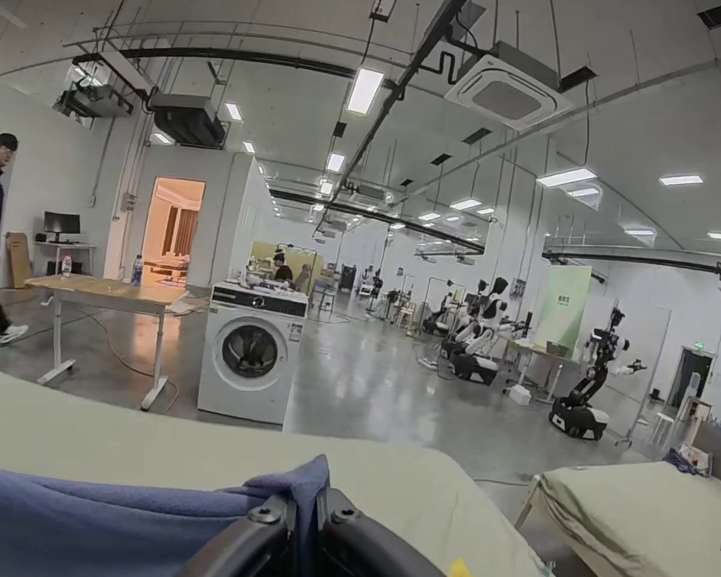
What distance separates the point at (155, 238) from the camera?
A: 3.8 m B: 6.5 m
B

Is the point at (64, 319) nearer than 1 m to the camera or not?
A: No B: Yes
A

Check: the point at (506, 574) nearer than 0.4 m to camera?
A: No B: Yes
A

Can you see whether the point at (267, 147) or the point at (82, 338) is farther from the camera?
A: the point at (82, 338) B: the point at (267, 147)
B

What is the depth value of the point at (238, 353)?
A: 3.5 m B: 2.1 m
B

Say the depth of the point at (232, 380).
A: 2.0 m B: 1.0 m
A

